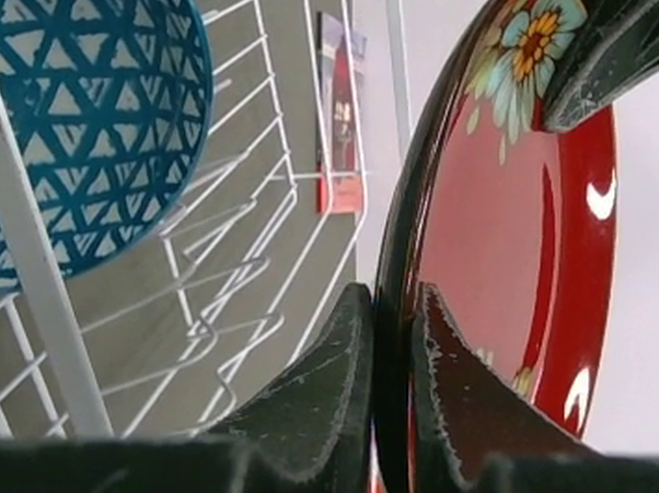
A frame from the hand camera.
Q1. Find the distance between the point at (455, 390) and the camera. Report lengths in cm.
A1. About 8.9 cm.

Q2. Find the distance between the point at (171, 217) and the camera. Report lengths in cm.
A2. About 44.1 cm.

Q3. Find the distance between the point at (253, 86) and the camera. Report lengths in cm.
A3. About 55.2 cm.

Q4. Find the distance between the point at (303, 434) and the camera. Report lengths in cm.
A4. About 7.7 cm.

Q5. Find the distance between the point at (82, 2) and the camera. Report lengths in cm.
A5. About 22.4 cm.

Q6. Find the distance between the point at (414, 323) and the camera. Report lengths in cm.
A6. About 11.7 cm.

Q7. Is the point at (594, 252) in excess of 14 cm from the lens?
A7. Yes.

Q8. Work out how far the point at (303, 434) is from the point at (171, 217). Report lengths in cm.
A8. About 37.7 cm.

